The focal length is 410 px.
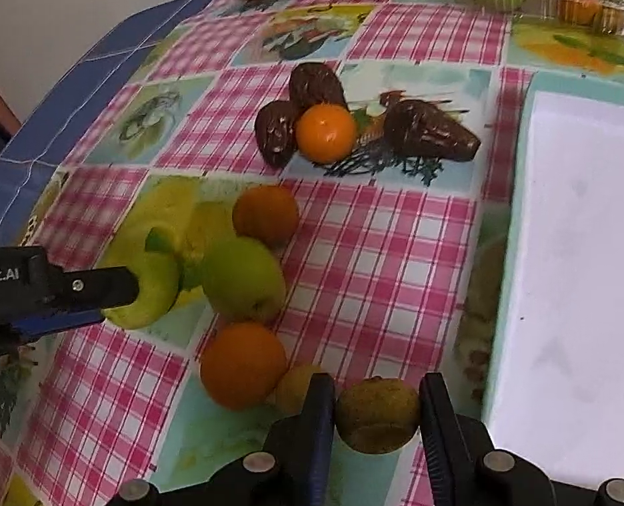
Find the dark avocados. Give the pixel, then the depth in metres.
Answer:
(428, 131), 0.211 metres

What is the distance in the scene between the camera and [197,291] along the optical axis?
230mm

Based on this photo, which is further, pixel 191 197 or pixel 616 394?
pixel 191 197

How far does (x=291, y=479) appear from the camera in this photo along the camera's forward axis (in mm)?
73

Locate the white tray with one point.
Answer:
(515,289)

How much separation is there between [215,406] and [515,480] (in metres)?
0.156

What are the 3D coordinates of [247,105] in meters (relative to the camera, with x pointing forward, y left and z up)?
(0.315, 0.055, 0.119)

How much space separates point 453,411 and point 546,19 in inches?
14.01

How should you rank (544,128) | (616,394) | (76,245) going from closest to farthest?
(616,394) < (544,128) < (76,245)

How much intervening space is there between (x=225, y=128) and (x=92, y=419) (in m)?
0.228

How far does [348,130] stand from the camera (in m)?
0.231

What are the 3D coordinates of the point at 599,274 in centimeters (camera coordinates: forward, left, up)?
(15.7, -13.4, -0.8)

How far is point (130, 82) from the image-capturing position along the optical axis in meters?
0.433

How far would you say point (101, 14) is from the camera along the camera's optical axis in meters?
0.667

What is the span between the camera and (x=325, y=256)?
215 millimetres

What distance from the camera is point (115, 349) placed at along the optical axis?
8.98 inches

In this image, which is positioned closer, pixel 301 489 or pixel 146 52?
pixel 301 489

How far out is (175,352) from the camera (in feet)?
0.697

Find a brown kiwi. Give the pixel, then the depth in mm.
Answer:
(376, 416), 100 mm

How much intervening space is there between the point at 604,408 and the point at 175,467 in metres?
0.201
